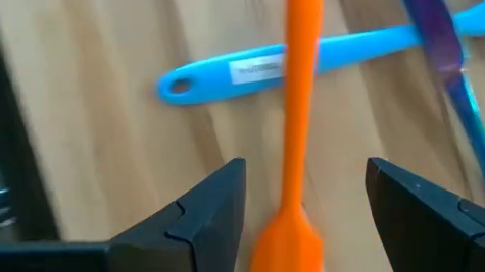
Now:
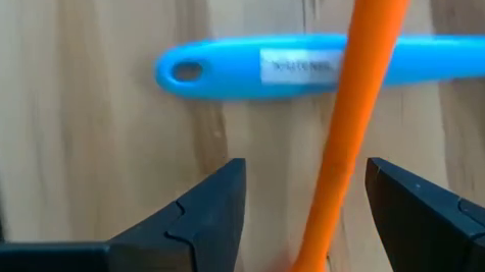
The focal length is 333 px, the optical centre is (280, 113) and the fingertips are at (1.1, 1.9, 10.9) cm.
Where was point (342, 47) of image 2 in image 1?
[284, 51]
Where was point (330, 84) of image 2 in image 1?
[281, 77]
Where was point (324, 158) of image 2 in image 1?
[285, 134]
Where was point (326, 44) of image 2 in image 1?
[273, 51]
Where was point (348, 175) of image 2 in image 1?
[303, 142]
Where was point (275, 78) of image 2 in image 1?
[242, 81]
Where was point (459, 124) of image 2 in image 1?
[379, 92]
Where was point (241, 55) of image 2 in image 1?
[216, 68]
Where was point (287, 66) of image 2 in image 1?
[249, 71]
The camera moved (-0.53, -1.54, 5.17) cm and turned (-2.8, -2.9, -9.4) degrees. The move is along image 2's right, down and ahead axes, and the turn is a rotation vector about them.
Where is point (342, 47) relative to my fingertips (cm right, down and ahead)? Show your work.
Same point in image 1: (284, 51)
Lens distortion: small
Corrected for the turn = (284, 51) rotated by (2.8, 2.9, 9.4) degrees = (312, 37)
Shift in x = 312 - 342 = -30 px
Pixels from centre = 312 - 280 = 32 px
Depth = (focal length * move right - pixels from centre * move ahead) / shift = (333 * (-0.53) - 32 * 5.17) / (-30) = (-176.49 - 165.44) / (-30) = -341.93 / (-30) = 11.4 cm
Right of the camera = (x - centre x) * depth / focal length = (342 - 280) * 11.4 / 333 = 2.1 cm
Down from the camera = (y - centre y) * depth / focal length = (47 - 113) * 11.4 / 333 = -2.3 cm
Offset = (right, down, depth) - fingertips = (2.1, -2.3, 11.4) - (1.1, 1.9, 10.9) = (1.0, -4.2, 0.5) cm
Would closing now pinch that exact spot? no
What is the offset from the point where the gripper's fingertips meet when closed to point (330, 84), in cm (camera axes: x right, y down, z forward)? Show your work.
Same point in image 1: (281, 77)
Lens distortion: small
Corrected for the turn = (281, 77) rotated by (2.8, 2.9, 9.4) degrees = (305, 62)
Shift in x = 305 - 330 = -25 px
Pixels from centre = 305 - 280 = 25 px
Depth = (focal length * move right - pixels from centre * move ahead) / shift = (333 * (-0.53) - 25 * 5.17) / (-25) = (-176.49 - 129.25) / (-25) = -305.74 / (-25) = 12.2 cm
Right of the camera = (x - centre x) * depth / focal length = (330 - 280) * 12.2 / 333 = 1.8 cm
Down from the camera = (y - centre y) * depth / focal length = (84 - 113) * 12.2 / 333 = -1.1 cm
Offset = (right, down, depth) - fingertips = (1.8, -1.1, 12.2) - (1.1, 1.9, 10.9) = (0.7, -3.0, 1.3) cm
Would closing now pinch that exact spot? no
